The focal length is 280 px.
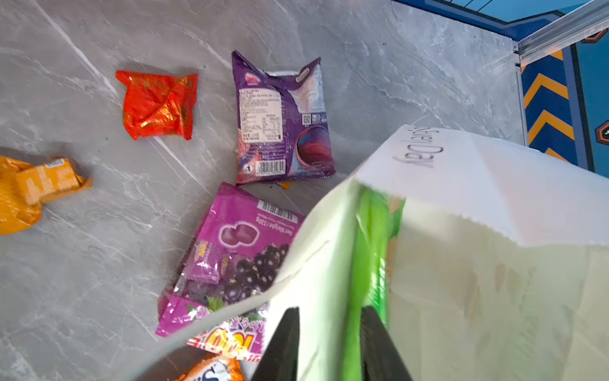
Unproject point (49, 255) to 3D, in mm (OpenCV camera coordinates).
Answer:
(-252, 58, 311)

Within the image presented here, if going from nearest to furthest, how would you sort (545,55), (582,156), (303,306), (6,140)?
(303,306), (6,140), (582,156), (545,55)

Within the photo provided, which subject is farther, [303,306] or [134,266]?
[134,266]

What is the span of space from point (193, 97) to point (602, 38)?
0.747 meters

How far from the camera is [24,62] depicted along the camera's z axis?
1.013ft

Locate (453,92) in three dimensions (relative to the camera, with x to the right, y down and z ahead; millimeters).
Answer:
(282, -175, 485)

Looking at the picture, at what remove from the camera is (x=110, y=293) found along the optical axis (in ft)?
1.064

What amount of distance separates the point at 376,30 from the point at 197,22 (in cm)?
27.8

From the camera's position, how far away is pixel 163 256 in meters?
0.340

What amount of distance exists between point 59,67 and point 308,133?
10.86 inches

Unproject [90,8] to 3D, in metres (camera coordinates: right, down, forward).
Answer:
(-0.243, -0.197, 0.327)

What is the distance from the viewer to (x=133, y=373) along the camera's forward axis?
32.9 centimetres

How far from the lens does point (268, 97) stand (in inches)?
12.99

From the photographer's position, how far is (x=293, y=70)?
39.6 cm

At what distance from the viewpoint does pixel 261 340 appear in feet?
0.984

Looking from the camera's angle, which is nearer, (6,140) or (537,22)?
(6,140)

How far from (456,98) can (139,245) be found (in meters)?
0.540

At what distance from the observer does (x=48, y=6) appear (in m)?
0.316

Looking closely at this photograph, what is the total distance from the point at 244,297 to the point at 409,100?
0.378 meters

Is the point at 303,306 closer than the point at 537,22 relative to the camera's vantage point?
Yes

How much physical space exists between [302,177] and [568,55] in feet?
2.102

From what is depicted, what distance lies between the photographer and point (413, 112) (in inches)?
17.88

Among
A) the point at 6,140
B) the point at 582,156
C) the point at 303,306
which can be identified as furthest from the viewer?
the point at 582,156
